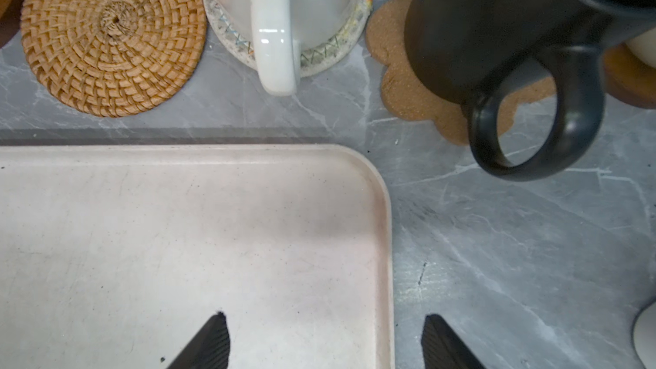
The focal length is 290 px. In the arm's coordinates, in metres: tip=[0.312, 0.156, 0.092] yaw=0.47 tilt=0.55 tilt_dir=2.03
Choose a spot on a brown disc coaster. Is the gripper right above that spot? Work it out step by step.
Brown disc coaster: pixel (411, 102)
Where the gripper would land: (327, 266)
Error right in the picture ≈ 0.052 m
Error up in the picture ≈ 0.091 m
Picture right, in the arm's axes = (cos(yaw), sin(yaw)) = (cos(0.47), sin(0.47)) = (0.892, 0.453)
Picture up, in the arm's axes = (-sin(yaw), cos(yaw)) = (-0.453, 0.892)
Move = error right × picture right + error up × picture up = 0.052 × (0.892, 0.453) + 0.091 × (-0.453, 0.892) = (0.005, 0.105) m
New position = tip + move = (0.312, 0.156) + (0.005, 0.105) = (0.317, 0.261) m
Length of the move = √(0.005² + 0.105²) = 0.105 m
Lined up (within 0.02 m)? 0.105 ≥ 0.02, so no
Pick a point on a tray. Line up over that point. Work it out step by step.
Tray: pixel (89, 249)
Where the gripper would land: (327, 266)
Error right in the picture ≈ -0.137 m
Error up in the picture ≈ 0.010 m
Picture right, in the arm's axes = (cos(yaw), sin(yaw)) = (cos(0.47), sin(0.47)) = (0.892, 0.453)
Picture up, in the arm's axes = (-sin(yaw), cos(yaw)) = (-0.453, 0.892)
Move = error right × picture right + error up × picture up = -0.137 × (0.892, 0.453) + 0.010 × (-0.453, 0.892) = (-0.127, -0.053) m
New position = tip + move = (0.312, 0.156) + (-0.127, -0.053) = (0.185, 0.103) m
Length of the move = √((-0.127)² + (-0.053)²) = 0.138 m
Lined up before the move (within 0.02 m)? 0.138 ≥ 0.02, so no
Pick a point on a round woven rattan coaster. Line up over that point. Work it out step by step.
Round woven rattan coaster: pixel (112, 11)
Where the gripper would land: (327, 266)
Error right in the picture ≈ -0.130 m
Error up in the picture ≈ 0.142 m
Picture right, in the arm's axes = (cos(yaw), sin(yaw)) = (cos(0.47), sin(0.47)) = (0.892, 0.453)
Picture up, in the arm's axes = (-sin(yaw), cos(yaw)) = (-0.453, 0.892)
Move = error right × picture right + error up × picture up = -0.130 × (0.892, 0.453) + 0.142 × (-0.453, 0.892) = (-0.180, 0.068) m
New position = tip + move = (0.312, 0.156) + (-0.180, 0.068) = (0.132, 0.224) m
Length of the move = √((-0.180)² + 0.068²) = 0.192 m
Lined up before the move (within 0.02 m)? 0.192 ≥ 0.02, so no
